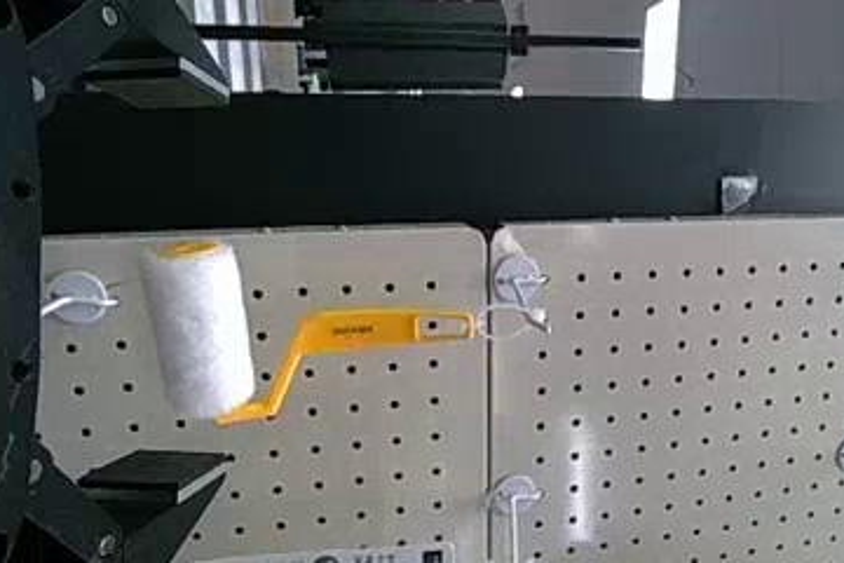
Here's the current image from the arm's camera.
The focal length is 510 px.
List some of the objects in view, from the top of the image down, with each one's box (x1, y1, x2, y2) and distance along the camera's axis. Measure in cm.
1. white pegboard: [38, 228, 488, 561], 37.5 cm
2. yellow paint roller: [143, 242, 476, 425], 22.8 cm
3. white metal hook: [492, 253, 551, 333], 36.4 cm
4. white metal hook: [40, 270, 122, 324], 31.0 cm
5. white metal hook: [485, 474, 544, 563], 39.7 cm

